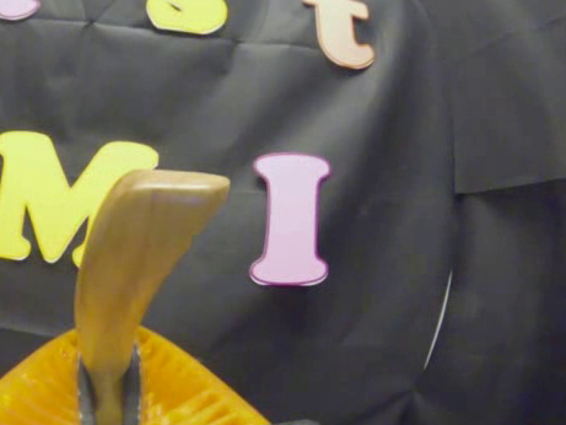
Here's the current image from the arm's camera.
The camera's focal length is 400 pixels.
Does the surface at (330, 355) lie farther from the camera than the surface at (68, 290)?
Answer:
Yes.
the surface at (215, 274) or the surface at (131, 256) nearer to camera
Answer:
surface at (131, 256)
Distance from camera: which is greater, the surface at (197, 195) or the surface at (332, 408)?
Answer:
surface at (332, 408)
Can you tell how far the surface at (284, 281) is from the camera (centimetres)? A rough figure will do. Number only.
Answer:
76
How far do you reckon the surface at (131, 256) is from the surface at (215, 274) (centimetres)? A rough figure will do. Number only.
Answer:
67
